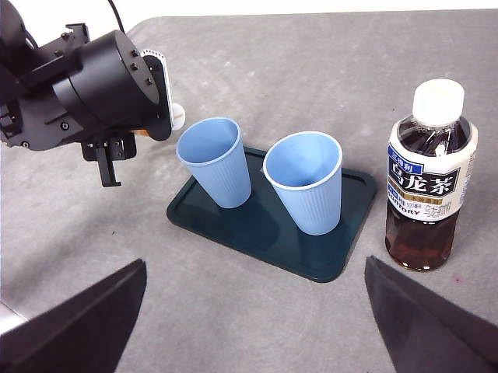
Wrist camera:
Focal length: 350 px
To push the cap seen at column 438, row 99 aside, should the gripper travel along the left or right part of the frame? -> Right
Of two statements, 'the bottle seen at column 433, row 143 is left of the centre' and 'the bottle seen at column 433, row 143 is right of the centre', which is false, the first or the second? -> The first
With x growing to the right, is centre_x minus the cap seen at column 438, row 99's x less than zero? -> Yes
